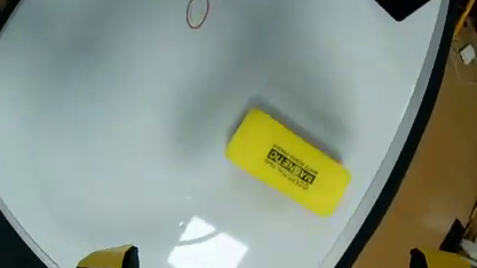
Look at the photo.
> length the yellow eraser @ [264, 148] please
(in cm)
10.8 centimeters
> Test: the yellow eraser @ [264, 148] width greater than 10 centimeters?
no
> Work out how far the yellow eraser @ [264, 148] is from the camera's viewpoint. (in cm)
19.8 centimeters
